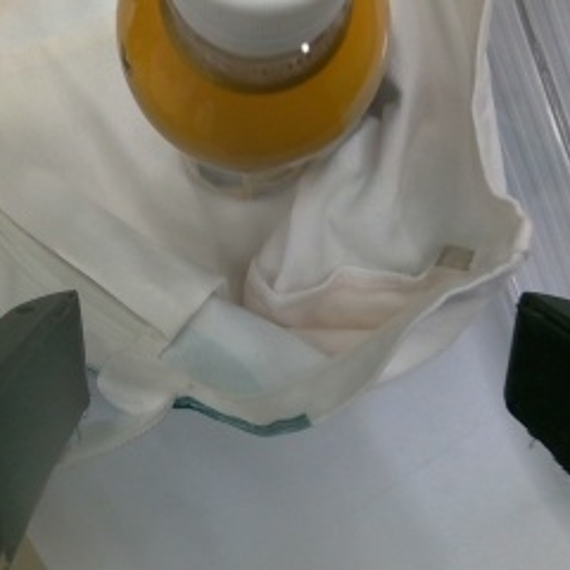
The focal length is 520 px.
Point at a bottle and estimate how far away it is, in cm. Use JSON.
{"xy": [255, 72], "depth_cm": 9.8}
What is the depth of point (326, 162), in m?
0.19
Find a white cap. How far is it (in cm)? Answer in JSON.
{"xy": [257, 29], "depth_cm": 8.4}
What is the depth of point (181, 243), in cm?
23.8
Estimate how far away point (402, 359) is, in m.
0.19
